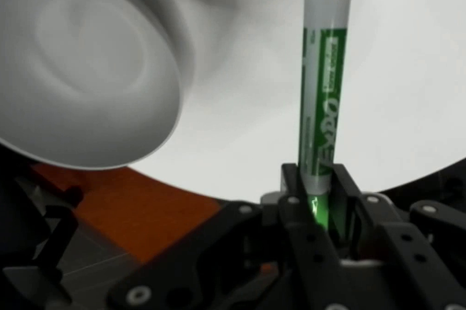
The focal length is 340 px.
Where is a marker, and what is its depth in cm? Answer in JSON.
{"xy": [327, 6], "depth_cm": 12.3}
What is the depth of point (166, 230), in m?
1.686
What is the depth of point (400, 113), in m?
0.368
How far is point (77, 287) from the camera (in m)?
2.013
